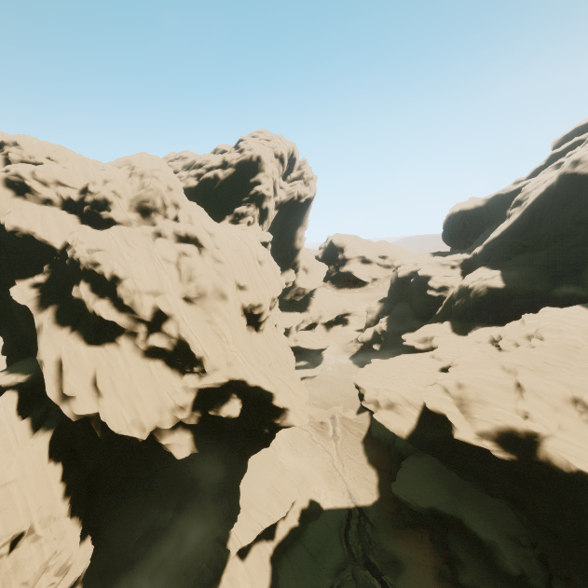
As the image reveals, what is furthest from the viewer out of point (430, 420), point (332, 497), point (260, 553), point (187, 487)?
point (332, 497)

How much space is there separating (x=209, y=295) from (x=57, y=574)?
2258cm

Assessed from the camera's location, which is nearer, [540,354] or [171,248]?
[540,354]

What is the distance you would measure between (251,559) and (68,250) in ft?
125

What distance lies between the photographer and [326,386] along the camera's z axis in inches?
2305

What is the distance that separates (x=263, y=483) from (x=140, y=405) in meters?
22.3

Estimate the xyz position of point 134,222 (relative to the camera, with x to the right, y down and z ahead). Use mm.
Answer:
(-19407, -8736, 36328)

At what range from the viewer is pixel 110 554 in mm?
22786

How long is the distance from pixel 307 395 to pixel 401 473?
16021 mm

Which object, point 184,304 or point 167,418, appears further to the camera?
point 184,304

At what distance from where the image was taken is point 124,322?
92.1 feet

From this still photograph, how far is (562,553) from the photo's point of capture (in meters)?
21.3

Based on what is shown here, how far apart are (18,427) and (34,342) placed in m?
11.8

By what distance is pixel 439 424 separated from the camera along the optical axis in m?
28.4

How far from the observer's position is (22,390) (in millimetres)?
25391

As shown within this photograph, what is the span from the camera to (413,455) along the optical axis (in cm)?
3898

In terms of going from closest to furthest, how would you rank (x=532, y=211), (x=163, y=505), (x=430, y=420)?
(x=163, y=505)
(x=430, y=420)
(x=532, y=211)

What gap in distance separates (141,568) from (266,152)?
55.3m

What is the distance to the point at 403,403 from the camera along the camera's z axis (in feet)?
101

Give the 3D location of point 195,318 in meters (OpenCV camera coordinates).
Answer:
(-9.80, 2.40, 29.60)

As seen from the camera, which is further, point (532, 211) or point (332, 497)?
point (532, 211)

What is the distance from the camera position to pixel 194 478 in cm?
2657

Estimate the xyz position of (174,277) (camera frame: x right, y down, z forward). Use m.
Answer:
(-12.63, -1.78, 31.59)
